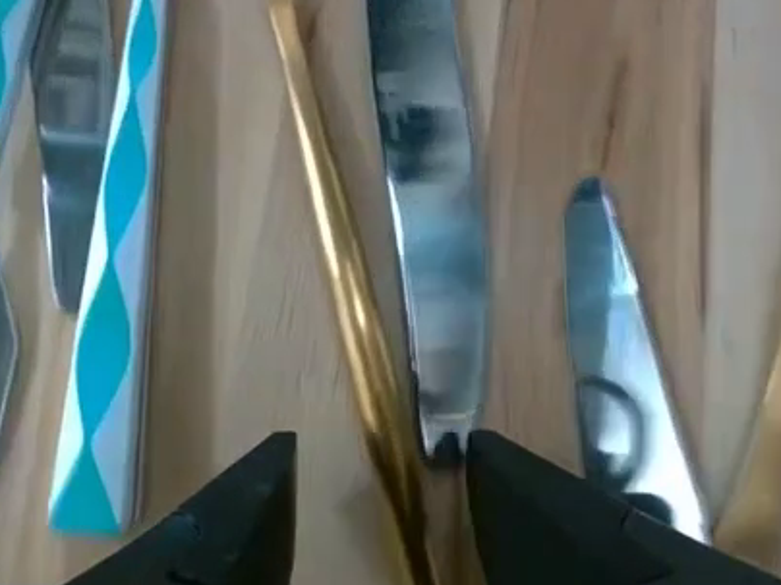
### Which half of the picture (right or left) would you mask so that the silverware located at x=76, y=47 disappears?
Left

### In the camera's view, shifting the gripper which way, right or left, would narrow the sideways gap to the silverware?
Left

